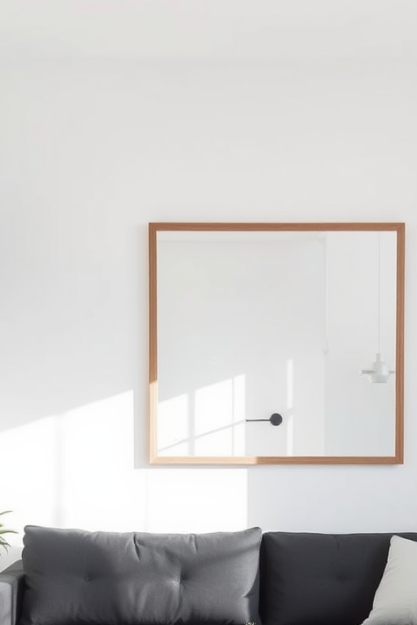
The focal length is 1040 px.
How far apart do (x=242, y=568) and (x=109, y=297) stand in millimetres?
1353

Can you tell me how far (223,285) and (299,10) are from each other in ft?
3.87

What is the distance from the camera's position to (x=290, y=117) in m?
4.70

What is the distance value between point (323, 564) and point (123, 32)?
7.54 feet

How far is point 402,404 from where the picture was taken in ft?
14.9

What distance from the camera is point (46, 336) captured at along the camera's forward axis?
4.71 m

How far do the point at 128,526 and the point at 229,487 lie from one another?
485 millimetres

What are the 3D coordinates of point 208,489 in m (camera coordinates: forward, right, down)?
(4.60, 0.00, 0.79)

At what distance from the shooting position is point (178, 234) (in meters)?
4.67

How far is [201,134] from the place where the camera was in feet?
15.5

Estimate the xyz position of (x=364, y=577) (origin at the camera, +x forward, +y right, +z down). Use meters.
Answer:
(4.15, 0.64, 1.08)

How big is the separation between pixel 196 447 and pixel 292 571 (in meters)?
0.73

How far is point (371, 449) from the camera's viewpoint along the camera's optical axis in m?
4.52

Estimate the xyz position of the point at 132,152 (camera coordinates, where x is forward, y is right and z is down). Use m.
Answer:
(4.74, -0.33, -0.69)

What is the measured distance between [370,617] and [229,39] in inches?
94.4

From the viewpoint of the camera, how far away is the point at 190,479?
460 centimetres

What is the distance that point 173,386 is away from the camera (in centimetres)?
462

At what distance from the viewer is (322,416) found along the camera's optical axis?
14.9ft
